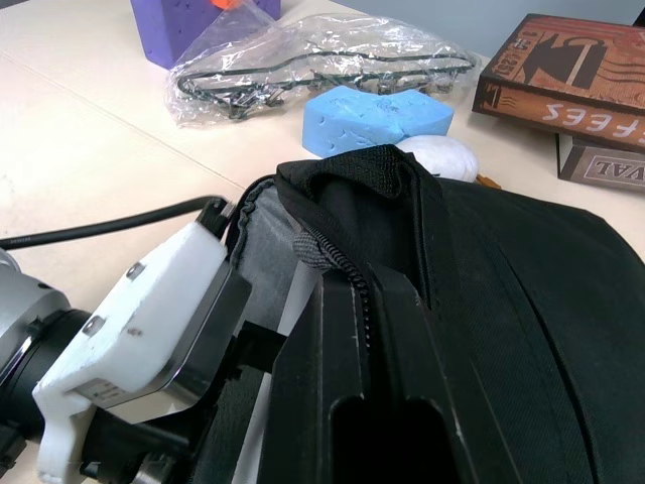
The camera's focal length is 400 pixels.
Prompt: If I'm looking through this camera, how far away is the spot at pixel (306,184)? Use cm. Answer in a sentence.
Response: The depth of the spot at pixel (306,184) is 11.9 centimeters.

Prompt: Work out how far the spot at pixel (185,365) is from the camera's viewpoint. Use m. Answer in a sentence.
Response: The distance between the lens and the spot at pixel (185,365) is 0.094 meters.

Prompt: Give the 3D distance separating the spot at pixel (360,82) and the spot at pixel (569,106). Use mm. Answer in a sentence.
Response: Measured in 3D, the distance from the spot at pixel (360,82) to the spot at pixel (569,106) is 201 millimeters.

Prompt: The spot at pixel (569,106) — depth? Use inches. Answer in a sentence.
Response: From where the picture was taken, the spot at pixel (569,106) is about 13.9 inches away.

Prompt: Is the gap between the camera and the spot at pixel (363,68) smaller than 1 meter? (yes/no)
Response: yes

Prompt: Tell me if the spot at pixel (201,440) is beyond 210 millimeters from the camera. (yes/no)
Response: no

